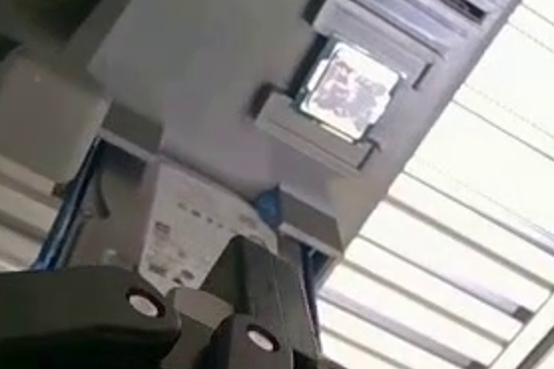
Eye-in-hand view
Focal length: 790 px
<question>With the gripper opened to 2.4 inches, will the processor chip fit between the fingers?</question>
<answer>yes</answer>
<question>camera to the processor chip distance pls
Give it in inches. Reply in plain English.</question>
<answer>The processor chip sits about 13.1 inches away.</answer>
